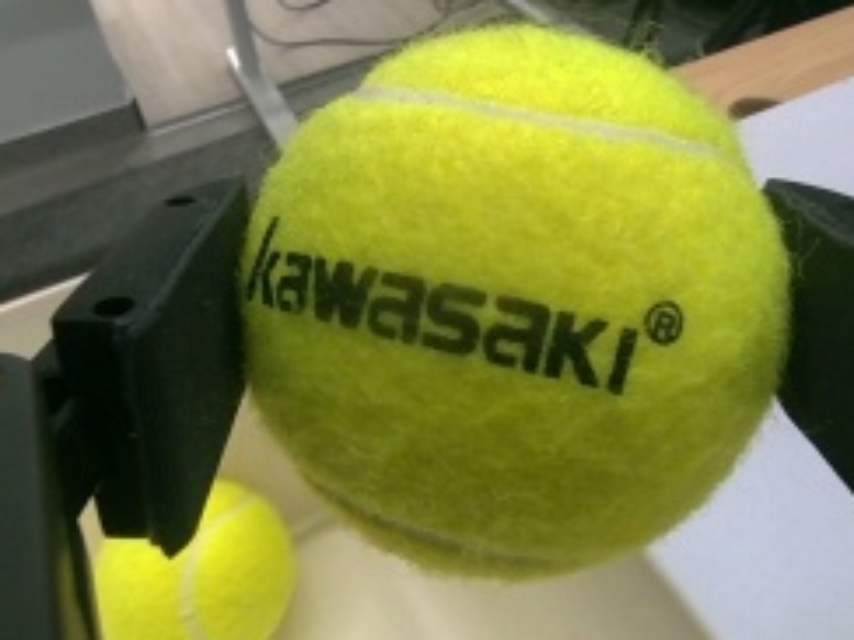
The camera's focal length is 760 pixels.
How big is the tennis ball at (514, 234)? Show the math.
Actual size ≈ 7.1 cm
Edge pixels: (514, 26), (514, 578)
Size in the image = 578 − 26 = 552 px
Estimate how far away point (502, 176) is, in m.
0.084
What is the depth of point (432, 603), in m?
0.284
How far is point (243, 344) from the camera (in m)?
0.102
